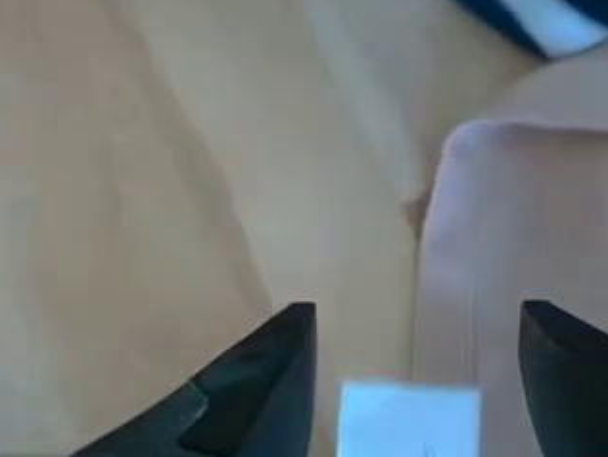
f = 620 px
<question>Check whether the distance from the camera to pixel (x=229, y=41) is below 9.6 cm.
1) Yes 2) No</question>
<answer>2)</answer>
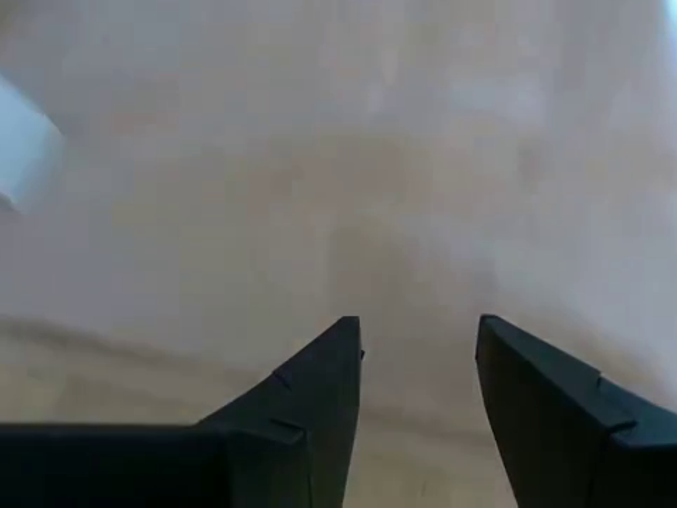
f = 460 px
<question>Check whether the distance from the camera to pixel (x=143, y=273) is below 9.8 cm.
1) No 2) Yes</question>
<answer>1)</answer>
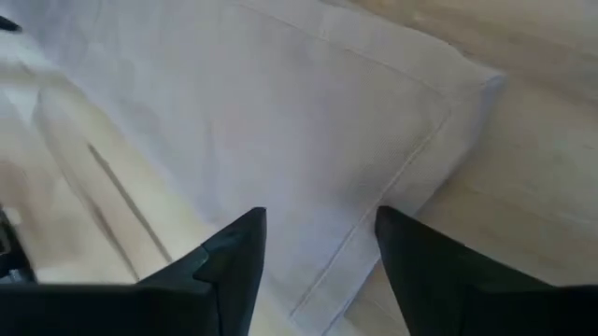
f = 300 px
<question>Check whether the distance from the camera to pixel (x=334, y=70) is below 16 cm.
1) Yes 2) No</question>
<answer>1)</answer>
